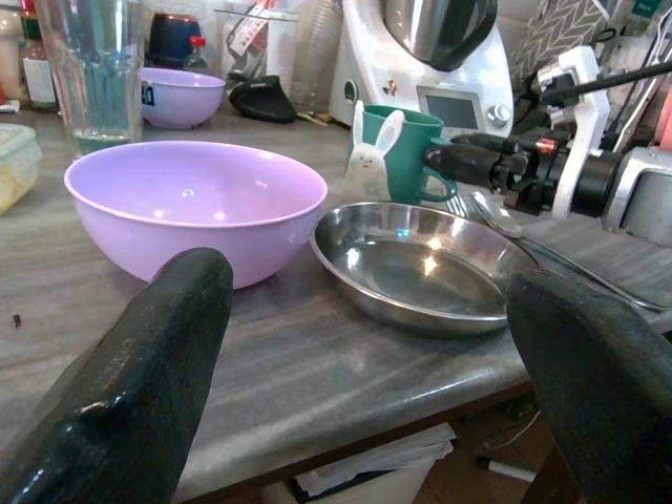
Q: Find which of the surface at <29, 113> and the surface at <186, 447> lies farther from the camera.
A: surface at <29, 113>
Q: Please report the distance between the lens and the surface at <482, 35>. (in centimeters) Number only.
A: 65.8
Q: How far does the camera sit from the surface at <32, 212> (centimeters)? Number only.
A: 31.8
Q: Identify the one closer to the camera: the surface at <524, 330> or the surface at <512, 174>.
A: surface at <524, 330>
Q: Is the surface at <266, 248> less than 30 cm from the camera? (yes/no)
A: Yes.
